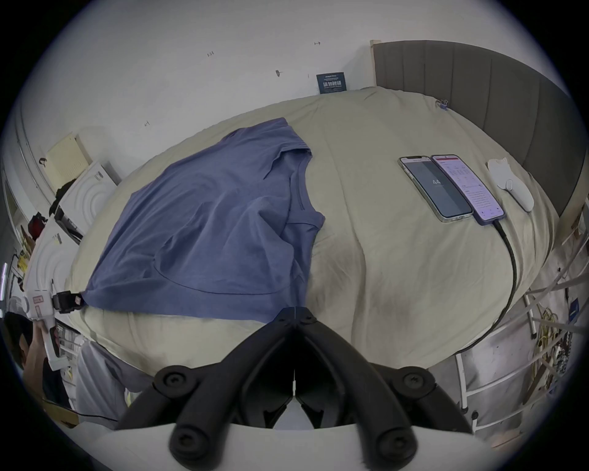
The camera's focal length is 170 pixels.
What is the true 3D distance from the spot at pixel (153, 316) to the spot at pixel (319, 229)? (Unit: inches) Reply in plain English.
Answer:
distance from the spot at pixel (153, 316) to the spot at pixel (319, 229) is roughly 10.5 inches
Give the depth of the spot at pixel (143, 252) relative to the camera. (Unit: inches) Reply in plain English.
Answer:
The spot at pixel (143, 252) is at a depth of 9.5 inches.
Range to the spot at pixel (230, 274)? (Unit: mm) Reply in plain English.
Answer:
The spot at pixel (230, 274) is at a depth of 182 millimeters.
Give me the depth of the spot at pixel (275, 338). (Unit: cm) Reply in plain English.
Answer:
Along the camera's viewing axis, the spot at pixel (275, 338) is 7.3 centimeters out.
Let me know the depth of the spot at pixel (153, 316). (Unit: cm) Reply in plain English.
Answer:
From the lens, the spot at pixel (153, 316) is about 17.8 centimeters away.
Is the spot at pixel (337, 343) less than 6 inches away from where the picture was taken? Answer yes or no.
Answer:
Yes
